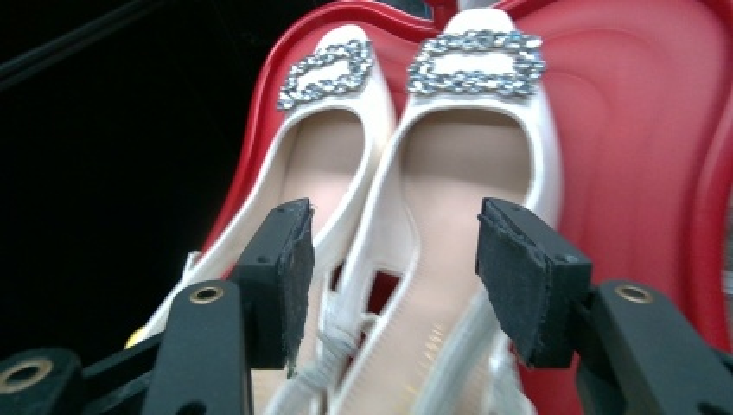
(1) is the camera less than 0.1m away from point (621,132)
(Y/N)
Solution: N
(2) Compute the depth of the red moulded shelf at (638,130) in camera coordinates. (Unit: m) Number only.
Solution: 0.171
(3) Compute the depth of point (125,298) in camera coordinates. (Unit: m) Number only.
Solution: 1.162
